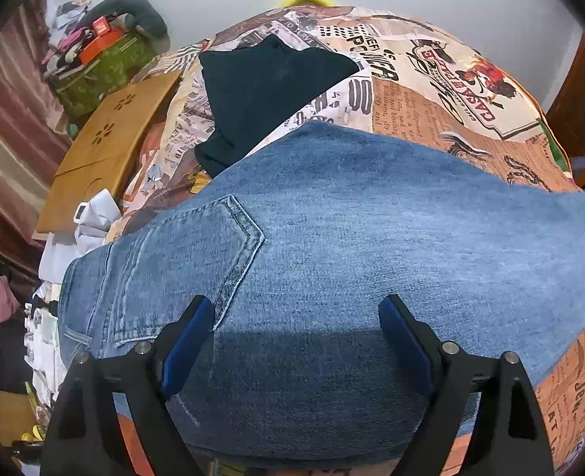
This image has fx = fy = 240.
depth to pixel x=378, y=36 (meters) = 0.402
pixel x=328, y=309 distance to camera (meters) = 0.117
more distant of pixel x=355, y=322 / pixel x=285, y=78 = pixel x=285, y=78
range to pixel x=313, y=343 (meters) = 0.107
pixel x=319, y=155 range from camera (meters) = 0.186
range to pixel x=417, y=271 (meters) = 0.126
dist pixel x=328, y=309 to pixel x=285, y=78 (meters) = 0.355
